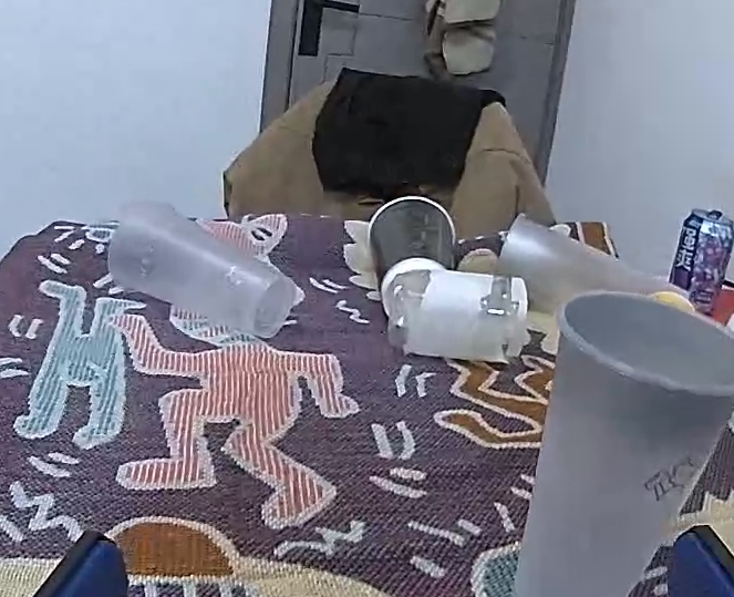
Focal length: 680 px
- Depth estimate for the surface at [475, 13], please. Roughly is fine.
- 1.71m
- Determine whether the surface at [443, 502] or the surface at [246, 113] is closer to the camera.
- the surface at [443, 502]
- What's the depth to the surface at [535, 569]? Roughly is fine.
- 0.28m
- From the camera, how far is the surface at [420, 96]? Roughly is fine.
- 1.20m
